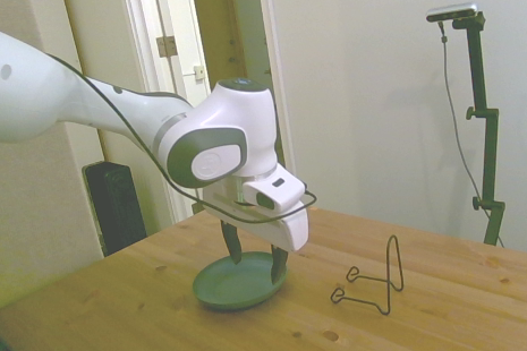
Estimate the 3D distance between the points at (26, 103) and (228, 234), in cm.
42.5
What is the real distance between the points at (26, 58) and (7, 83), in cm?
3.2
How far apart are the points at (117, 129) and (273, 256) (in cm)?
30.9
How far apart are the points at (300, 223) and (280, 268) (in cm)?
12.5
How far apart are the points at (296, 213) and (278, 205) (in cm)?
3.8
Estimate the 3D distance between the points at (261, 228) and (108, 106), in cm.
28.6
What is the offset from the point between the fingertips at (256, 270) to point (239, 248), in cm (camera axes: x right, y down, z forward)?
-3.1, -3.6, 0.9
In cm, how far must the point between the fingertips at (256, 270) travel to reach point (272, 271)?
5.5
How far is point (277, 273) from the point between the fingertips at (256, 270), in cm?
5.8
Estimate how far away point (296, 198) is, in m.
0.66
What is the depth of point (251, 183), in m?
0.65
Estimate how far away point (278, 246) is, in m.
0.71
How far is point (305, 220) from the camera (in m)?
0.68
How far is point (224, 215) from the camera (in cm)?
74.6
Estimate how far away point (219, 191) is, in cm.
73.0
